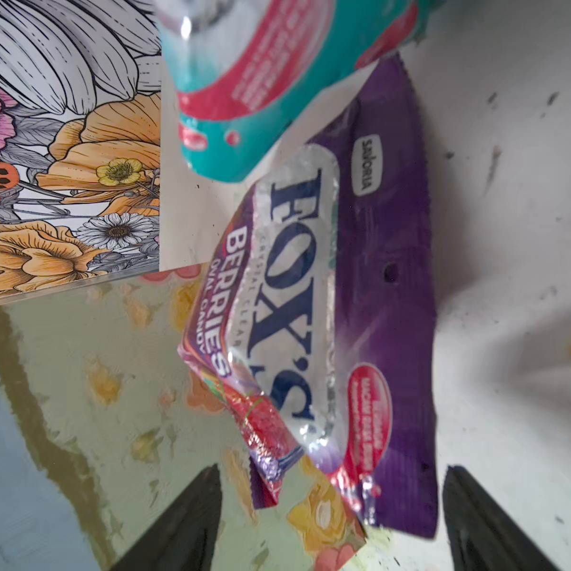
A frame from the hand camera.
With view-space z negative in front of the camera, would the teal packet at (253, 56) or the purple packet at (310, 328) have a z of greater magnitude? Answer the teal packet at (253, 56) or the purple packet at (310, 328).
The purple packet
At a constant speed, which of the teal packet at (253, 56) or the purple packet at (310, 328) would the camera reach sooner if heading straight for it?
The teal packet
